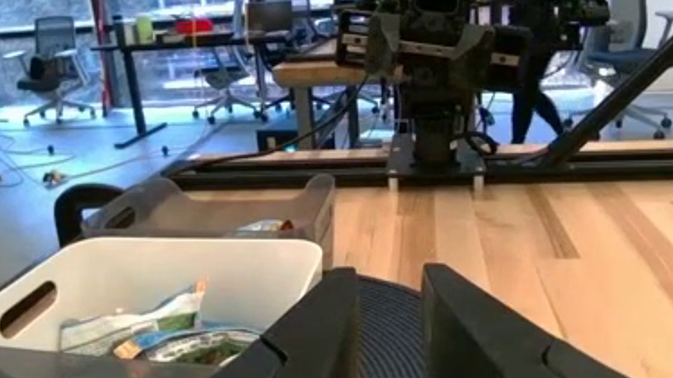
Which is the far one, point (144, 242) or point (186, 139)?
point (186, 139)
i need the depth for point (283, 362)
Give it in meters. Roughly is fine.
0.07
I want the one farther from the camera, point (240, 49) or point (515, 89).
point (240, 49)
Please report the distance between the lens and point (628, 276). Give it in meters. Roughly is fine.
0.50
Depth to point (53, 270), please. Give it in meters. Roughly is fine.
0.41
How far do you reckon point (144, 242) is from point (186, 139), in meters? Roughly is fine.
4.02
